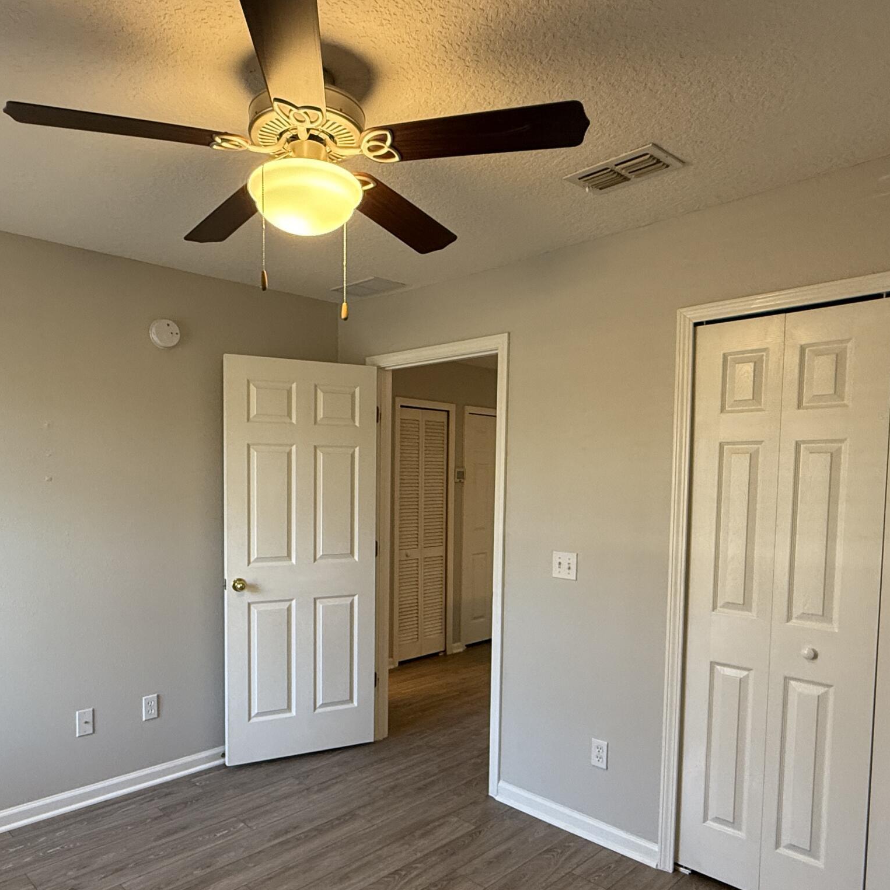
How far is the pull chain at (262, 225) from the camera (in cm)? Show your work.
Edges: (258, 172), (265, 291)
Real size ≈ 26.7 cm
Size in the image = sqrt((265 - 258)^2 + (291 - 172)^2) = 119 px
Focal length ≈ 710 px
Distance from the camera = focal length * real size / size in the image = 710 * 26.7 / 119 = 159.3 cm
